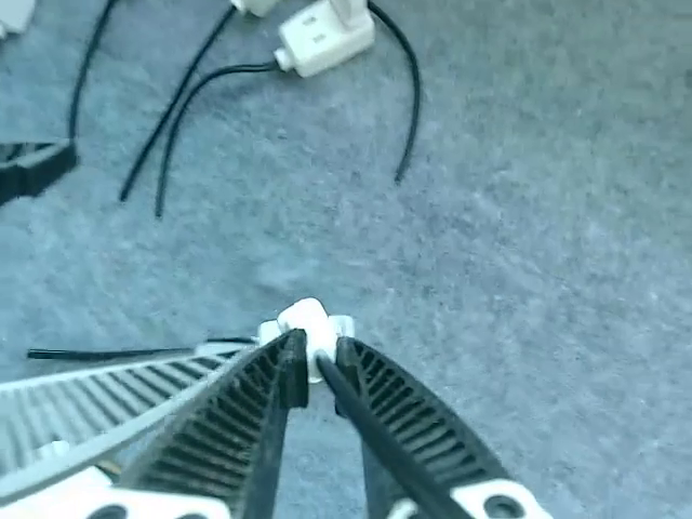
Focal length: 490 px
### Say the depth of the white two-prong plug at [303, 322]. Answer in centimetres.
approximately 14.4 cm

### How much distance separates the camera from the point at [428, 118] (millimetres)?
approximately 282 mm

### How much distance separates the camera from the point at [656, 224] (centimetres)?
approximately 26.5 cm

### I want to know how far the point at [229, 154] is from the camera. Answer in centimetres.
approximately 28.9 cm

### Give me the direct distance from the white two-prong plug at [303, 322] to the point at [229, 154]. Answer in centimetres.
approximately 17.7 cm

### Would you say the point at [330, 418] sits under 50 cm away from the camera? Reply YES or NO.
YES

